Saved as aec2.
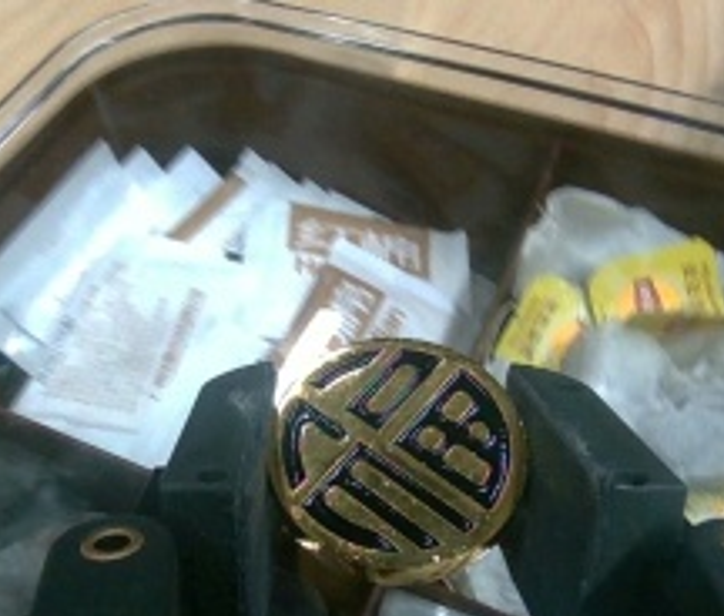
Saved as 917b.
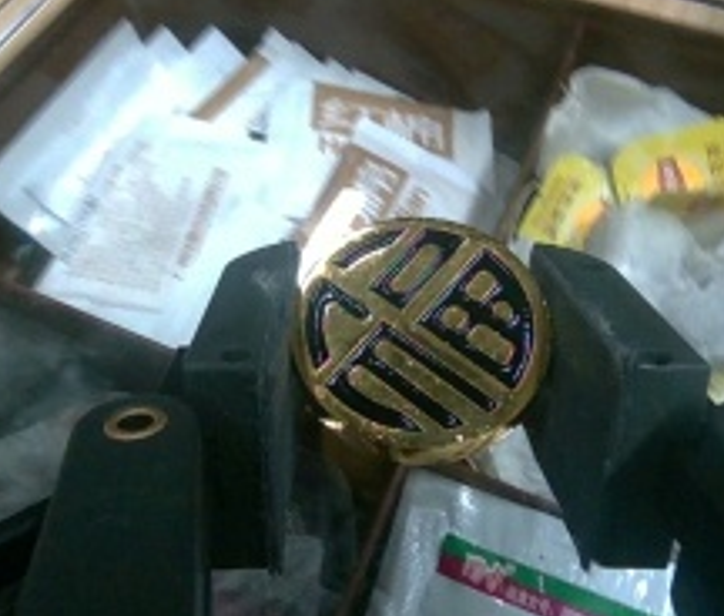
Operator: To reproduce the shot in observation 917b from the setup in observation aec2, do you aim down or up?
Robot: down
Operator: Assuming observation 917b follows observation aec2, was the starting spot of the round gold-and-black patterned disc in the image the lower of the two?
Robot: yes
